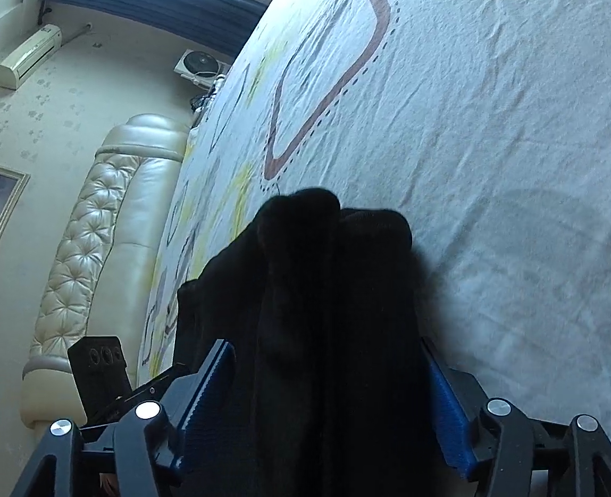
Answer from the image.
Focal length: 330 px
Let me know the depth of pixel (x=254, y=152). 41.3 centimeters
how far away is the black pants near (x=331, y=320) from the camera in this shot 11.0 centimeters
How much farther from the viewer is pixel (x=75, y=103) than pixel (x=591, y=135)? 177.8 centimeters
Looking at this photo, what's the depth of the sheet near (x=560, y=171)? 7.5 centimeters
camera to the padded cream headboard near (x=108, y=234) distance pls 136.8 centimeters
